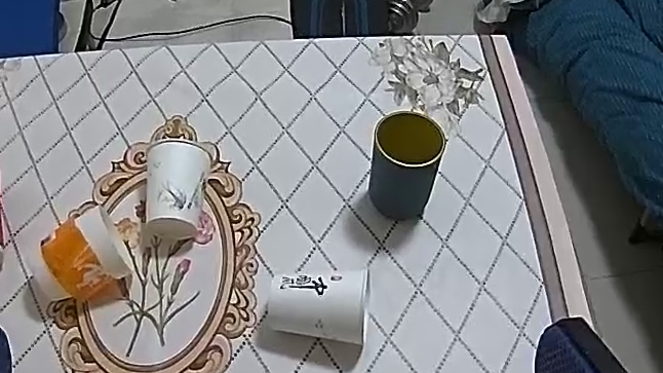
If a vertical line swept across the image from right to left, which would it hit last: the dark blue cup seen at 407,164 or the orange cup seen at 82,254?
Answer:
The orange cup.
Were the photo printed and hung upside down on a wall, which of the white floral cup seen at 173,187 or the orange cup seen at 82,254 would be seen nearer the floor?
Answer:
The white floral cup.
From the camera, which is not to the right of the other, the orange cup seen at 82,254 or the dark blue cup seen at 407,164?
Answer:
The orange cup.
